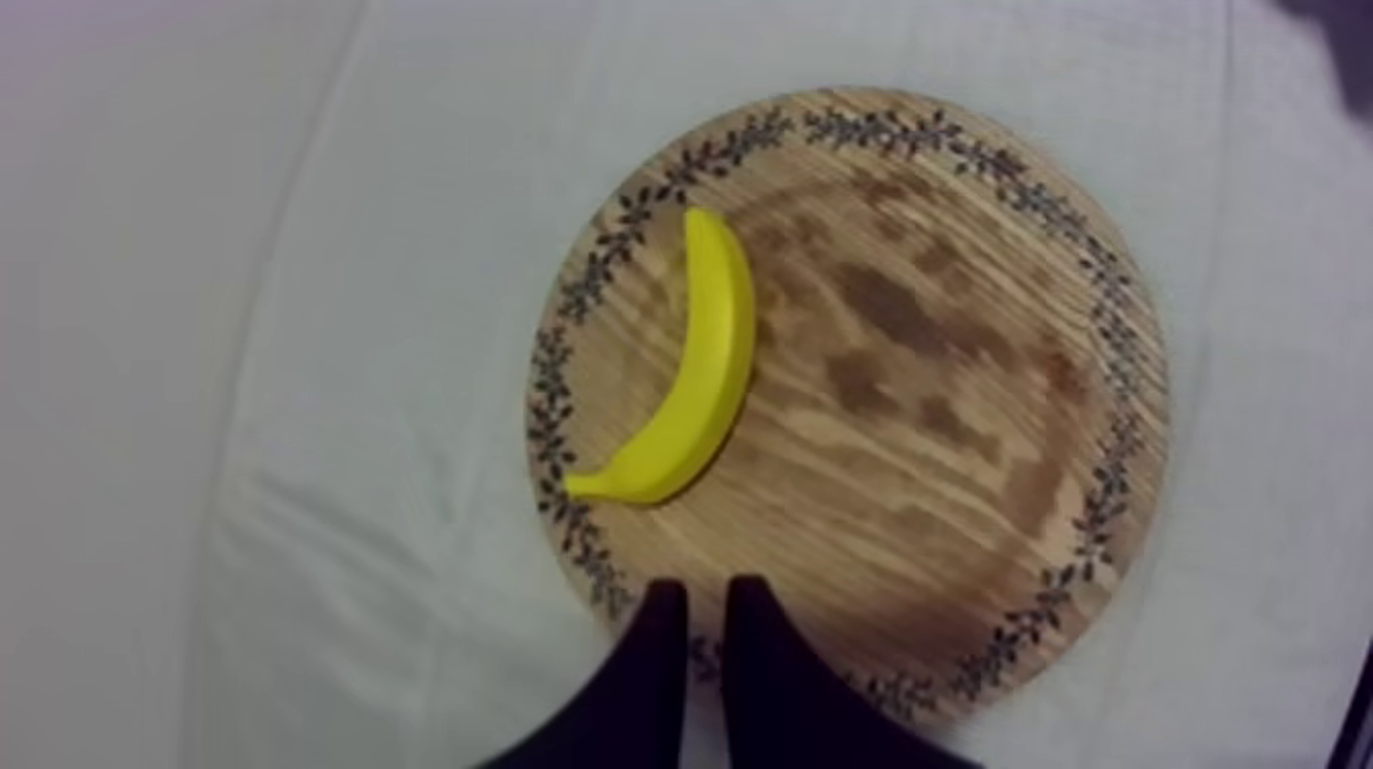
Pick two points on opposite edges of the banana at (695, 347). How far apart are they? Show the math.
Actual span ≈ 15.1 cm
Endpoints: (625, 500), (741, 247)
Span in pixels = √((741 − 625)² + (500 − 247)²) = 278 px
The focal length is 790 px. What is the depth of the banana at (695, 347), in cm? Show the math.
Depth = focal length × actual span ÷ span in pixels = 790 × 15.1 ÷ 278 = 42.9 cm
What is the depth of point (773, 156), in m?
0.435
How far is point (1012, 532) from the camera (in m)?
0.368
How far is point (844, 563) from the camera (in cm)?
39.4
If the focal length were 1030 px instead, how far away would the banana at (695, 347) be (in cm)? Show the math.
Depth = focal length × actual span ÷ span in pixels = 1030 × 15.1 ÷ 278 = 55.9 cm
